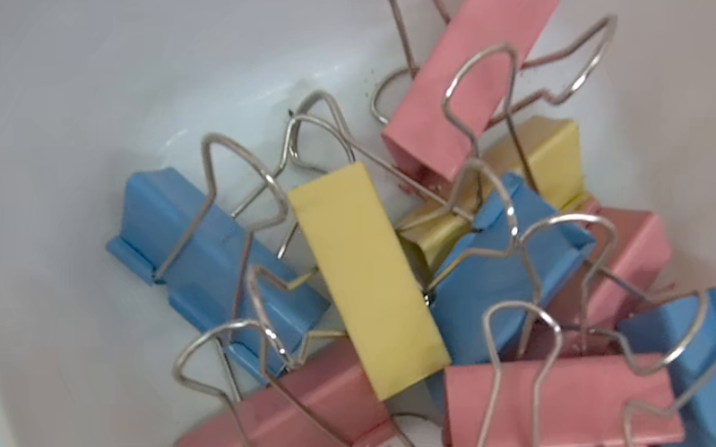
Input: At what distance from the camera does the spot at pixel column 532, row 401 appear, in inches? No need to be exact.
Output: In this image, the depth of the spot at pixel column 532, row 401 is roughly 5in.
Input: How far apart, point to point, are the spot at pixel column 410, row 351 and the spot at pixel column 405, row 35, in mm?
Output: The real-world distance between the spot at pixel column 410, row 351 and the spot at pixel column 405, row 35 is approximately 78mm.
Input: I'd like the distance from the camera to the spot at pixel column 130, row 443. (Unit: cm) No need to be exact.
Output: The estimated depth of the spot at pixel column 130, row 443 from the camera is 14cm.
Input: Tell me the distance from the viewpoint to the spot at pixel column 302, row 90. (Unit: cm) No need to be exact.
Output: In this image, the depth of the spot at pixel column 302, row 90 is roughly 17cm.
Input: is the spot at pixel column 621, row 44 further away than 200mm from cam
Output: No
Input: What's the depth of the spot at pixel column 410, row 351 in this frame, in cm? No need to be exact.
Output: The estimated depth of the spot at pixel column 410, row 351 from the camera is 13cm.
